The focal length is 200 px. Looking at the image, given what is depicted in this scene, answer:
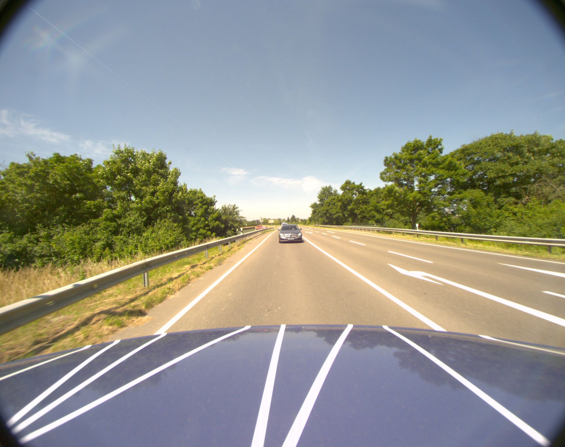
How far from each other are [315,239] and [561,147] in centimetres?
2223

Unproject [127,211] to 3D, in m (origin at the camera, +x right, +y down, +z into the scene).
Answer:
(-10.56, -0.94, 13.42)

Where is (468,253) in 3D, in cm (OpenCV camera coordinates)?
(881, 131, 943)

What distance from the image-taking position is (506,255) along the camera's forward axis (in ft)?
28.5

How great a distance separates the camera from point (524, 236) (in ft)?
36.1

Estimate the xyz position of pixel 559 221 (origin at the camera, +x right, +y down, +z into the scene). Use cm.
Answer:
(1441, -24, 1037)

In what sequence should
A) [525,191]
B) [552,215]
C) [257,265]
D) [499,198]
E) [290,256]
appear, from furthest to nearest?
[525,191], [499,198], [552,215], [290,256], [257,265]

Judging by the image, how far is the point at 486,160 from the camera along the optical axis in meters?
18.5

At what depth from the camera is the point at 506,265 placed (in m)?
6.92

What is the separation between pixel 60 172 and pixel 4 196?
105 inches

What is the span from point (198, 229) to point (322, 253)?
22.1 m

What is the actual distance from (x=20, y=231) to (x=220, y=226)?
62.2 ft

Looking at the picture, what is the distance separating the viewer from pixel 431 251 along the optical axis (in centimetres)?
1033

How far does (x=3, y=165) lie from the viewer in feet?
39.7

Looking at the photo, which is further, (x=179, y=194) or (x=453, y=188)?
(x=453, y=188)

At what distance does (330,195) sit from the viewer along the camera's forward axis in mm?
60201

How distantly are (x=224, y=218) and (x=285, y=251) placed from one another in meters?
22.1

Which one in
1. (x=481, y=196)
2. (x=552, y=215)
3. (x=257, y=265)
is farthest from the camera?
(x=481, y=196)

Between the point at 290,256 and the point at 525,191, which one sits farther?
the point at 525,191

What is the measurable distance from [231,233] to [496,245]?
2865cm

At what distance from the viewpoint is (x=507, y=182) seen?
1601cm

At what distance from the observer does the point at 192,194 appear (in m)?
29.1

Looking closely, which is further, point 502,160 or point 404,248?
point 502,160
